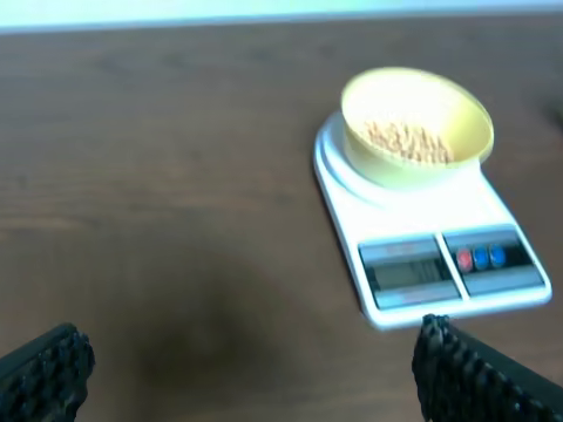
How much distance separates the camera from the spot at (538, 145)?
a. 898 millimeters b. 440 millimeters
b
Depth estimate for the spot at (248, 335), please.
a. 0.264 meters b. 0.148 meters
a
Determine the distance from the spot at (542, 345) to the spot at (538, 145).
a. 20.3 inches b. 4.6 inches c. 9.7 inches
c
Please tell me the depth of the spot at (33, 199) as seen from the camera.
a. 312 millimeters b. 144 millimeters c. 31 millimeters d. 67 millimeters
a
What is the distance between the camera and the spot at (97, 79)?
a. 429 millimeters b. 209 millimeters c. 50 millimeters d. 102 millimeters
a
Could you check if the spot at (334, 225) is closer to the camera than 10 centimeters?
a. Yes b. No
b
